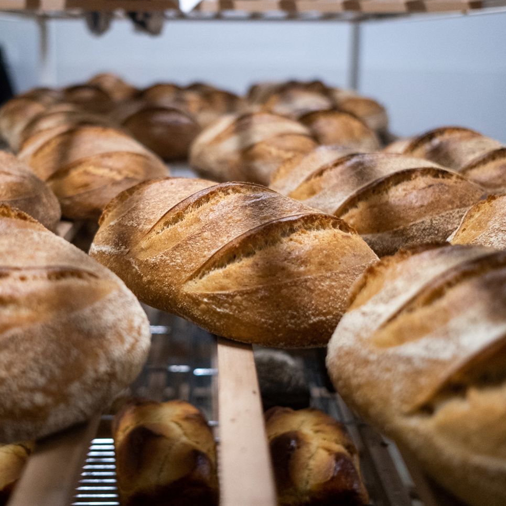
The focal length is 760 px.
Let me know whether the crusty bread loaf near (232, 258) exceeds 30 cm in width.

No

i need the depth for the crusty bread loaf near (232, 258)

67.9 cm

